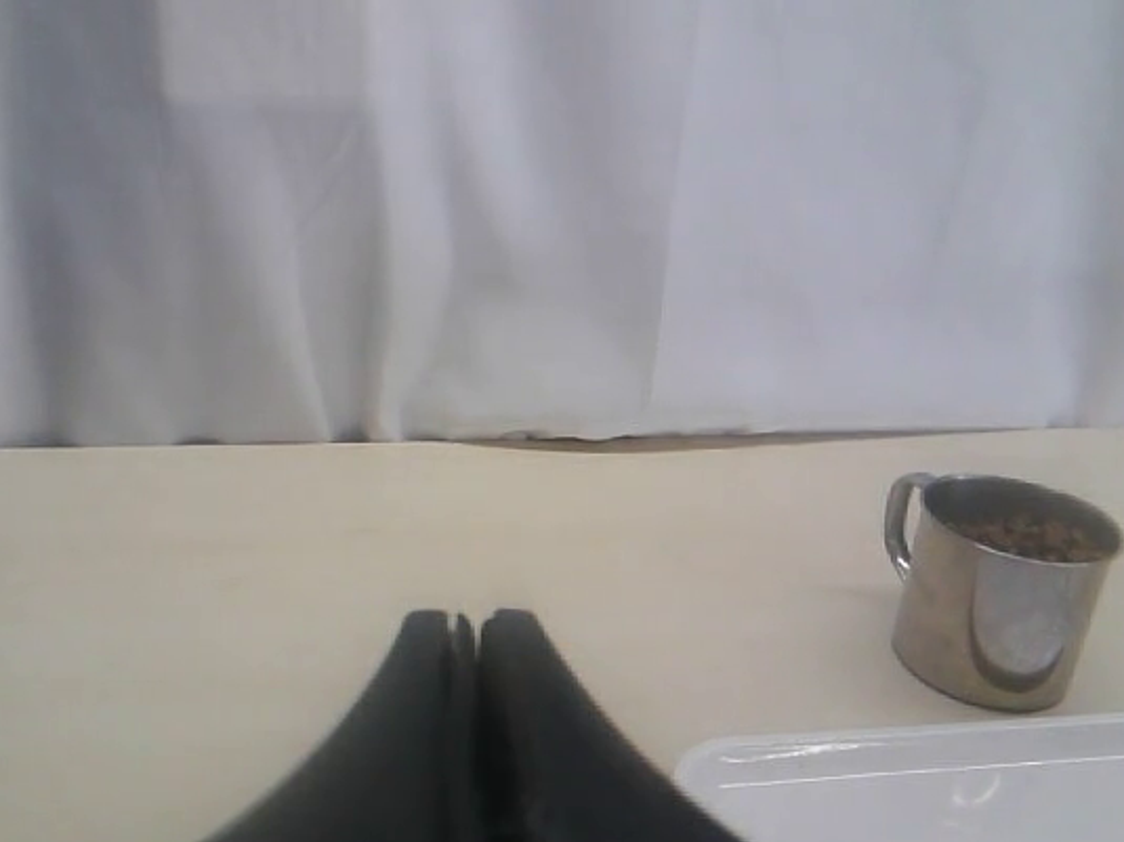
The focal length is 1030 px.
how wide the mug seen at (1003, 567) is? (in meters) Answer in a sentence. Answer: To fit around the mug seen at (1003, 567), the fingers should spread 0.095 m.
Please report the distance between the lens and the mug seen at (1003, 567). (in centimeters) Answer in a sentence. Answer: The camera sees the mug seen at (1003, 567) at a depth of 43.6 cm.
